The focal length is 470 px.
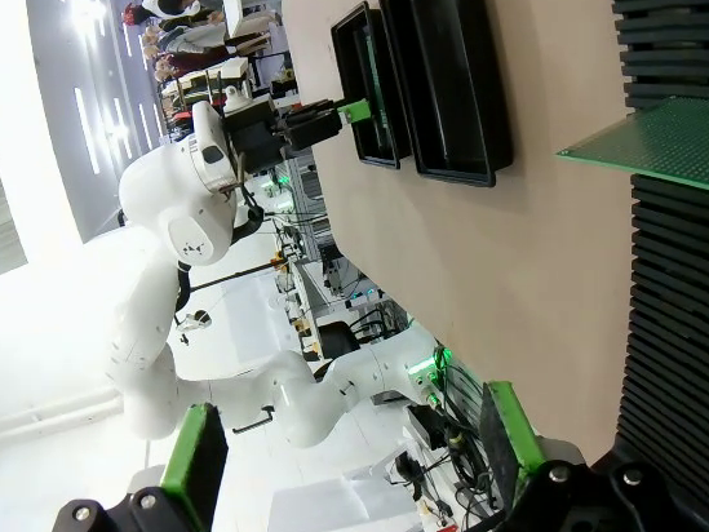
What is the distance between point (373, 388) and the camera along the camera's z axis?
1.003m

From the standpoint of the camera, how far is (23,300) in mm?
3610

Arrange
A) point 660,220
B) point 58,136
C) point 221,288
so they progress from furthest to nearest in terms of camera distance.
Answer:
point 58,136
point 221,288
point 660,220

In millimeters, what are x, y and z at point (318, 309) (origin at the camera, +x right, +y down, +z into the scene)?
(-221, 263, 2839)

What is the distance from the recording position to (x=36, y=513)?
9.534ft

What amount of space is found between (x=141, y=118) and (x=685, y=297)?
849.7cm

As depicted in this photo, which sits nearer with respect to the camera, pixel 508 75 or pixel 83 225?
pixel 508 75

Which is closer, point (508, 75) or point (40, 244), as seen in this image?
point (508, 75)

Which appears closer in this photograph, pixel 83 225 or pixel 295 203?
pixel 295 203

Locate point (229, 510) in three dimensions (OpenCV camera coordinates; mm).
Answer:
(-919, 1751, 2975)

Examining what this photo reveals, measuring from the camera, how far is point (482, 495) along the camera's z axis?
1.029 m

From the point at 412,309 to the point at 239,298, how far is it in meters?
2.221

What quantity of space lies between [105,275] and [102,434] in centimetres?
154.7

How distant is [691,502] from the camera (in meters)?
0.199

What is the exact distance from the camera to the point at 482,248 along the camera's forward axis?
1.431 feet

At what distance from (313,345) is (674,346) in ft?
8.706

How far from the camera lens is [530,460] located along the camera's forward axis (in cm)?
9.9

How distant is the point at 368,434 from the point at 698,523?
3.594 metres

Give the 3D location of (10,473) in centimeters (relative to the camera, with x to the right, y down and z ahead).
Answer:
(-332.1, 193.7, 329.9)

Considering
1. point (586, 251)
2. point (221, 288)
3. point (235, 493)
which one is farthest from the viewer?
point (235, 493)

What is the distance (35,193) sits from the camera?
3409mm

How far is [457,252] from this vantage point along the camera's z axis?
19.36 inches

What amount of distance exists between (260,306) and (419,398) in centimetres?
182.9
